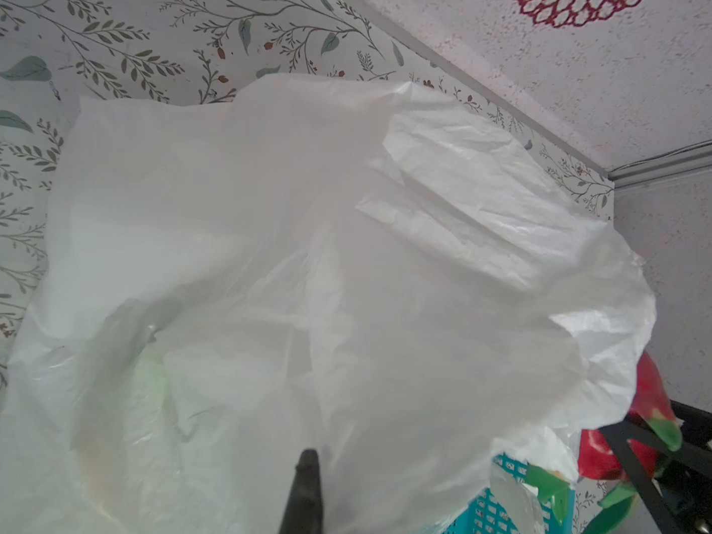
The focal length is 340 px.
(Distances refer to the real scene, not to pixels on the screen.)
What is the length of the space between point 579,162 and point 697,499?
0.549 metres

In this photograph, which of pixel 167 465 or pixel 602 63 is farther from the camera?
pixel 602 63

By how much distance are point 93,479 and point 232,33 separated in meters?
0.377

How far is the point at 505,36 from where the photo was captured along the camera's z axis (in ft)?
1.573

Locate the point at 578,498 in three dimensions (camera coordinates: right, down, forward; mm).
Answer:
(357, 350, 567)

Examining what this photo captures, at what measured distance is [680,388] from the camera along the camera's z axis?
631 millimetres

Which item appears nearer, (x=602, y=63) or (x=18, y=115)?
(x=18, y=115)

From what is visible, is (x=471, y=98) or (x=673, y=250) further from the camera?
(x=673, y=250)

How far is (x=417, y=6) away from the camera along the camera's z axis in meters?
0.445

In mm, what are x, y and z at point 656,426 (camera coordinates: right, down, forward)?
(181, 91, 218)

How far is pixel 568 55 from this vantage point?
498mm

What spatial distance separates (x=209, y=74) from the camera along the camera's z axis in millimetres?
311

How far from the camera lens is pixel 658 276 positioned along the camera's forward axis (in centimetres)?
69.2

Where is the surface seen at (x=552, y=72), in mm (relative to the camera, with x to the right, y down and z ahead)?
(287, -267, 527)

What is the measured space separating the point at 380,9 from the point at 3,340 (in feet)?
1.648

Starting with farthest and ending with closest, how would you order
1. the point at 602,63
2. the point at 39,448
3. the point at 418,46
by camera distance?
the point at 602,63 → the point at 418,46 → the point at 39,448

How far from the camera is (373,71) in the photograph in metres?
0.408

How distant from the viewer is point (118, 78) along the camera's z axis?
0.272 metres

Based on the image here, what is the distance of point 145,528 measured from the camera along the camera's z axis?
22.9 cm

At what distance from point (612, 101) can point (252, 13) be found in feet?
1.826

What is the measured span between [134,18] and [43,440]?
32.4 cm

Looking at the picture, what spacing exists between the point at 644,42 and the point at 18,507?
78.6 cm

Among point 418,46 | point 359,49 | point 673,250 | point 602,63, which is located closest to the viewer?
point 359,49
